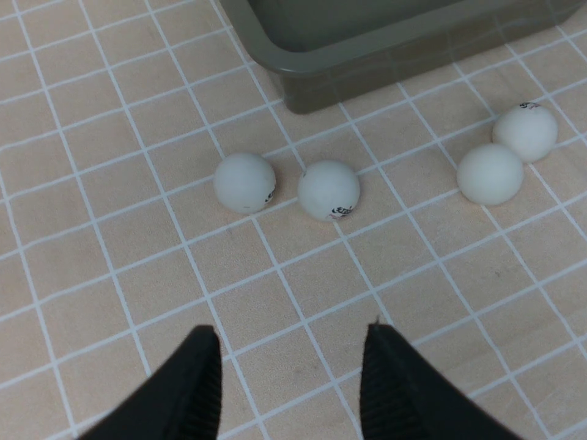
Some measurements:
Prompt: Along the viewing direction, how far away is the spot at <51, 127>? Measure in centimetres. No need to be exact.
Response: 39

Prompt: what is distance of the spot at <519, 372> to the camera
Measure in centimetres. No need to be exact.
Response: 33

Prompt: I want to know how far the spot at <49, 142> is from the camera. Measure in centimetres. No need to be exact.
Response: 39

Prompt: In this picture, how far from the camera is the spot at <68, 60>? Measure in centimetres. No need to be exact.
Response: 42

Prompt: Let me know the depth of the spot at <534, 157>. Measure in centimetres. No need to be exact.
Response: 37

Prompt: Of the spot at <265, 355> and the spot at <468, 109>, which one is farther from the camera?
Response: spot at <468, 109>

